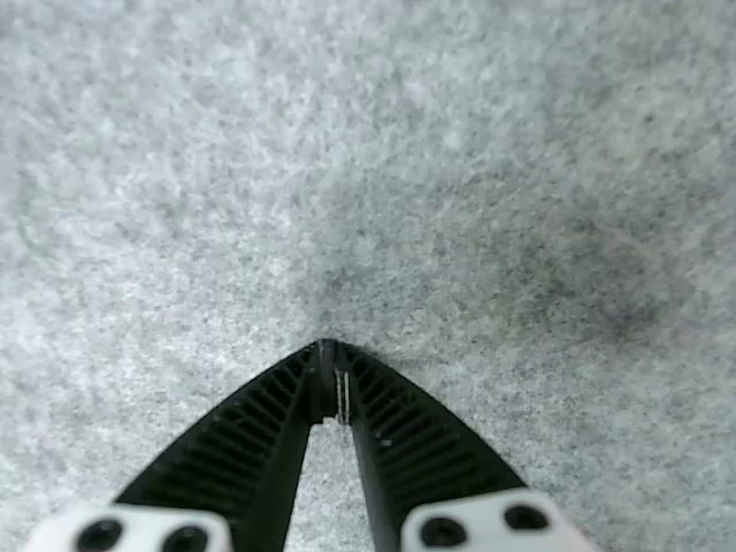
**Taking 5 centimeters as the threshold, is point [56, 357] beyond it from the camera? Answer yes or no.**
Yes

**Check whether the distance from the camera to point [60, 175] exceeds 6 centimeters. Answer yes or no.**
Yes

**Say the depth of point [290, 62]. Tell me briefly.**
Seen from the camera, point [290, 62] lies at a depth of 9.7 centimeters.

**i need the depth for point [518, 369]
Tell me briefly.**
The camera is separated from point [518, 369] by 12.2 centimeters.

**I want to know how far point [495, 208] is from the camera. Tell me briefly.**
Seen from the camera, point [495, 208] lies at a depth of 10.7 centimeters.

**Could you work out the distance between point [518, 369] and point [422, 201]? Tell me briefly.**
The segment joining point [518, 369] and point [422, 201] has a length of 4.7 centimeters.

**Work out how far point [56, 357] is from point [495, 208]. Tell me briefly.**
As the crow flies, point [56, 357] to point [495, 208] is 10.4 centimeters.

